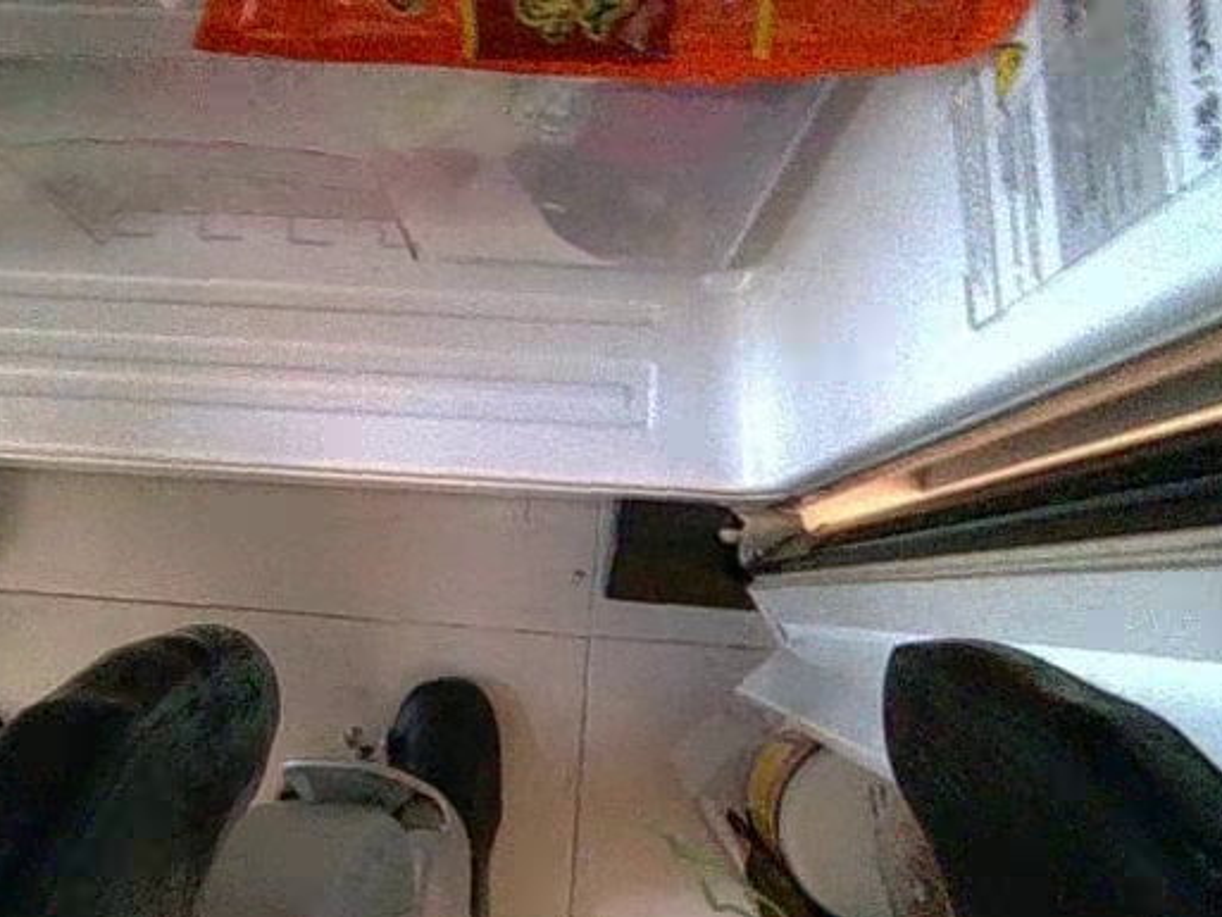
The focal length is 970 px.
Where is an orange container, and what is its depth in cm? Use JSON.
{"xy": [696, 41], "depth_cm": 24.7}
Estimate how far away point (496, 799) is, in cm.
64.7
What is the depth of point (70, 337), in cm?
58.6
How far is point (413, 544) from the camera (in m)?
0.664
